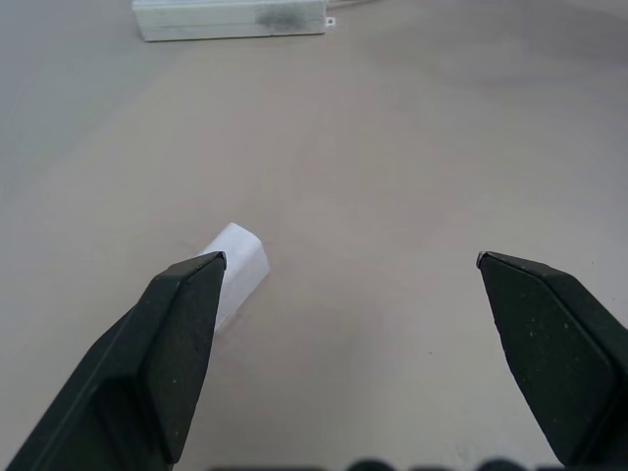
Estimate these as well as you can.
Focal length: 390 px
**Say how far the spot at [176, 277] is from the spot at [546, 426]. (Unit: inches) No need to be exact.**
About 3 inches.

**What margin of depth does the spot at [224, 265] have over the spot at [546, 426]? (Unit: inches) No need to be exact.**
About 1 inch.

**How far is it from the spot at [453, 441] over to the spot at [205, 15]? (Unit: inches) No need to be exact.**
About 13 inches.

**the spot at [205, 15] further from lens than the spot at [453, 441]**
Yes.

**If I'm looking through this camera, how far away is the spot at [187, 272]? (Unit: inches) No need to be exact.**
About 3 inches.

